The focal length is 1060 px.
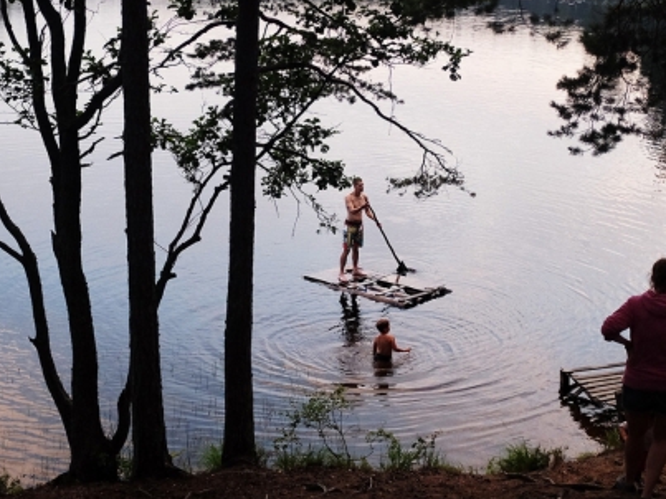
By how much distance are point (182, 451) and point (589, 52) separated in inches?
276

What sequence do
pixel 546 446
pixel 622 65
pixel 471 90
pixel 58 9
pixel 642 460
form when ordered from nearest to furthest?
1. pixel 642 460
2. pixel 622 65
3. pixel 58 9
4. pixel 546 446
5. pixel 471 90

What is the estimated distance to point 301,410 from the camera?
561 inches

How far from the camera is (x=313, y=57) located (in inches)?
431

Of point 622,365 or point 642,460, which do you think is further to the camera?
point 622,365

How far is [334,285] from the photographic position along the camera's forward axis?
752 inches

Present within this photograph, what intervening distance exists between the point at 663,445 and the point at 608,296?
1333 centimetres

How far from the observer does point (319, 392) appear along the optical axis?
14503 mm

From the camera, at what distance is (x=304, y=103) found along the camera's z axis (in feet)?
37.4

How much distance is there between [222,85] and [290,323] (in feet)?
23.7

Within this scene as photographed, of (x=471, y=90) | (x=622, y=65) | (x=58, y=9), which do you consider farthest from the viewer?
(x=471, y=90)

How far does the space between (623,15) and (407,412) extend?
7.23 m

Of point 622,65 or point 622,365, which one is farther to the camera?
point 622,365

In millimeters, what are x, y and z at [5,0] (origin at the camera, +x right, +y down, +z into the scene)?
(-2992, -2277, 9475)

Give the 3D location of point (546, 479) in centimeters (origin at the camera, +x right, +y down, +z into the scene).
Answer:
(159, 172, 804)

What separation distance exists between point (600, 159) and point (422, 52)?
23346mm

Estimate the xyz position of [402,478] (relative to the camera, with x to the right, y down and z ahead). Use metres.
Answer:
(0.54, 1.79, 8.35)

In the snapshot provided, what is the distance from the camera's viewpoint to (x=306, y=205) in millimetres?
25631

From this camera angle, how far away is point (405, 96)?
38.9 meters

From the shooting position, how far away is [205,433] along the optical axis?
13640 millimetres

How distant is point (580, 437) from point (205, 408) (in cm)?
498

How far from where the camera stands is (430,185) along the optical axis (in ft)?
37.7

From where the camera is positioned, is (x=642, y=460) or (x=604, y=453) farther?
(x=604, y=453)
